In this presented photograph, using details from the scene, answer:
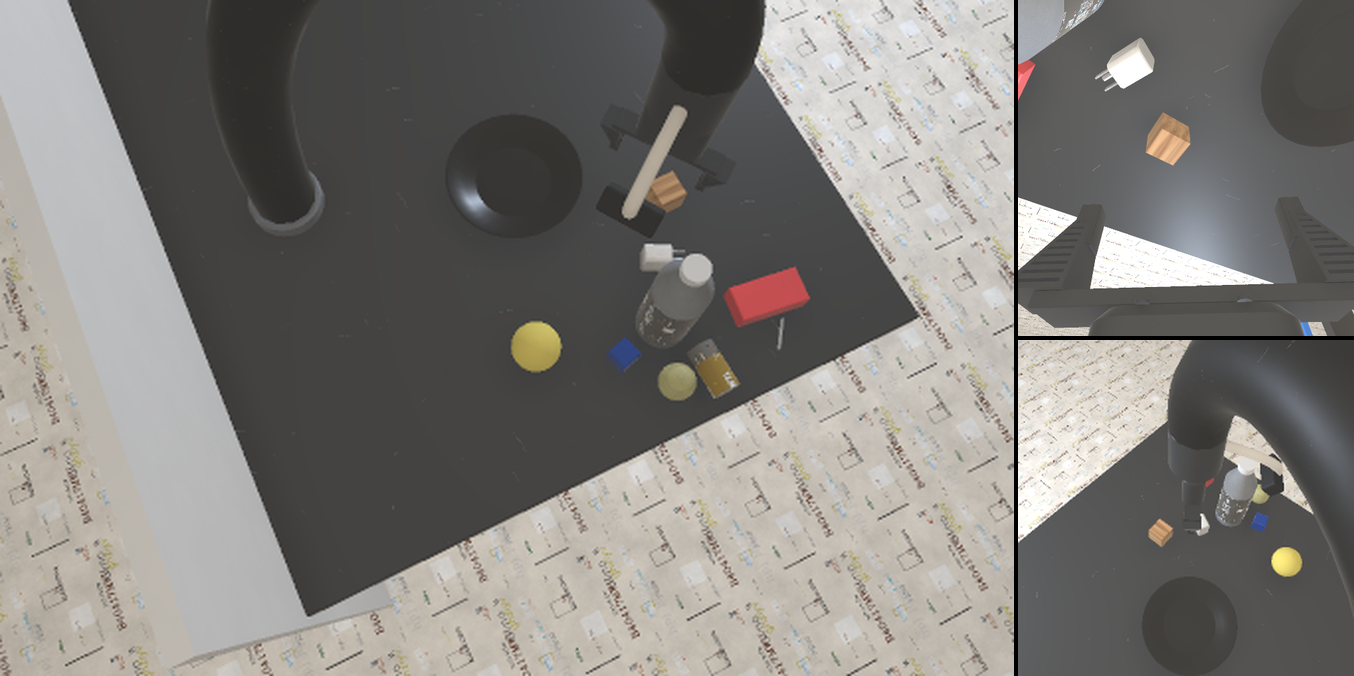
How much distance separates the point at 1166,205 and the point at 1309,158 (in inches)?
8.09

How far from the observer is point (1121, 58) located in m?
0.20

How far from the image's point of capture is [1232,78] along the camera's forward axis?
24.6 cm

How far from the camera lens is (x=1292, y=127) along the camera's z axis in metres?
0.27

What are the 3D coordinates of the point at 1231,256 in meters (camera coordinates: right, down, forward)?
(0.087, 0.168, 0.469)

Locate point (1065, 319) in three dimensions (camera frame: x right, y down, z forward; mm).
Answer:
(-45, 57, 91)

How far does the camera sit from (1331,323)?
1424 millimetres

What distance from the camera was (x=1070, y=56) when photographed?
8.85 inches

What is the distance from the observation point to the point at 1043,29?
0.330 feet

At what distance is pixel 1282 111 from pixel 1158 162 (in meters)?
0.15

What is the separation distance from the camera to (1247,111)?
0.27 metres

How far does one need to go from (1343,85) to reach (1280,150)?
9.3 cm

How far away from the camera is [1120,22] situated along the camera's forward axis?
8.22 inches

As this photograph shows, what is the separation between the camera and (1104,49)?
8.76 inches

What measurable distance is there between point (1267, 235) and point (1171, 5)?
37.1 centimetres

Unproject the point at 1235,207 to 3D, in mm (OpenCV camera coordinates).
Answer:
(76, 60, 376)

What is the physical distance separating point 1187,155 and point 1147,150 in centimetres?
6.6
